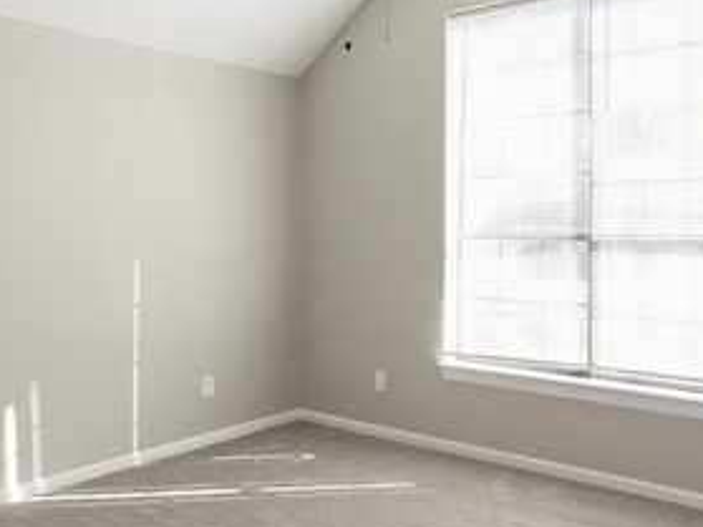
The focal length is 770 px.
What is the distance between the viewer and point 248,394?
16.6 feet

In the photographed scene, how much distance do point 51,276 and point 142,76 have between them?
1183 mm

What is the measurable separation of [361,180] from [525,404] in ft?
5.67

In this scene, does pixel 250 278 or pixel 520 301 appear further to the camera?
pixel 250 278

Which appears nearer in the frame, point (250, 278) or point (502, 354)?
point (502, 354)

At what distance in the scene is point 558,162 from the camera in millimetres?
3977

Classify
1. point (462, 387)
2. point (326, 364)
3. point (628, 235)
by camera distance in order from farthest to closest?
point (326, 364) → point (462, 387) → point (628, 235)

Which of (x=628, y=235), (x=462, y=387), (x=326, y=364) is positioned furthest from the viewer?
(x=326, y=364)

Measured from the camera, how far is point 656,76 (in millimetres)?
3539

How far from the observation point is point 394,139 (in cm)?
466

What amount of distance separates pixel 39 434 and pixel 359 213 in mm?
2108

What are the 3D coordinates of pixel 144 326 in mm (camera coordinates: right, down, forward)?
(-1120, 345, 4532)

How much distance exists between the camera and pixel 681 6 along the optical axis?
345cm

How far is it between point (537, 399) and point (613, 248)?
900 millimetres

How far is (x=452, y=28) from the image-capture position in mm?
4390

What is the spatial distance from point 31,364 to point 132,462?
80cm

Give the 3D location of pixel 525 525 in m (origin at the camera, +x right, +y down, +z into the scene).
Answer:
(0.77, 1.14, 3.36)

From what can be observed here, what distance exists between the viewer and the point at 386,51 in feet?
15.3

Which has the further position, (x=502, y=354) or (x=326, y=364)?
(x=326, y=364)

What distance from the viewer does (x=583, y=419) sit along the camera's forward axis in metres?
3.83

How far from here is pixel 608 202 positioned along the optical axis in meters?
3.76

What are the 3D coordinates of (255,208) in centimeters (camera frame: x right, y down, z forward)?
(-58, -36, 504)

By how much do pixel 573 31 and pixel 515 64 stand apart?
38cm
